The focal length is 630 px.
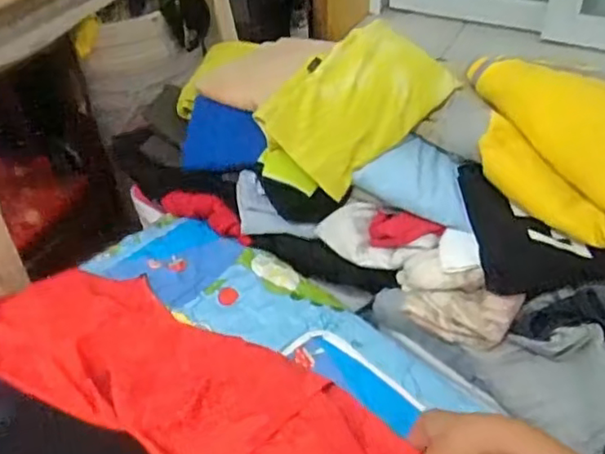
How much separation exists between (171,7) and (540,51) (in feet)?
3.796

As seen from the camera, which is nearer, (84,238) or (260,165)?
(260,165)

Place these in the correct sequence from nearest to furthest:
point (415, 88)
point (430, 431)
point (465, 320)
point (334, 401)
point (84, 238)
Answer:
point (430, 431) → point (334, 401) → point (465, 320) → point (415, 88) → point (84, 238)

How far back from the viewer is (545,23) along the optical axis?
178.1 centimetres

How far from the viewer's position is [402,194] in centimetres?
73.6

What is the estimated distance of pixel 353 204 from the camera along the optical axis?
786mm

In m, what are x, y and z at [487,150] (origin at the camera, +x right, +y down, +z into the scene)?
(0.203, -0.084, 0.708)

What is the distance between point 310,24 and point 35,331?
130.9cm

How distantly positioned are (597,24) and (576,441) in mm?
1410

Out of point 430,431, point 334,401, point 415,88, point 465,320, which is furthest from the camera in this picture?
point 415,88

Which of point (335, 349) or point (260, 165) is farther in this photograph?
point (260, 165)

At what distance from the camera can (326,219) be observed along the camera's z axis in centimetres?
77.7

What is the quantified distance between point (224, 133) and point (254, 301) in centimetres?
23.7

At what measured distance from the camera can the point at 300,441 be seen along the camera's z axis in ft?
1.828

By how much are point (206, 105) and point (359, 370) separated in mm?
401

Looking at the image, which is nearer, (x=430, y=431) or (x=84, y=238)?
(x=430, y=431)

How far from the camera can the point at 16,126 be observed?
1.045m

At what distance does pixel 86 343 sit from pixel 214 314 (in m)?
0.141

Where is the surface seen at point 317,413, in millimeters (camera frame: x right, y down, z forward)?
(13, 171, 583)

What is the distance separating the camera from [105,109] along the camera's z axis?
1081mm

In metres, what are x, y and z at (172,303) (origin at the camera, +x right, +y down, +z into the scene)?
(-0.149, 0.087, 0.717)

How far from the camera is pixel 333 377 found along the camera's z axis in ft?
2.156

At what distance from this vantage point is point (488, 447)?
0.485 meters
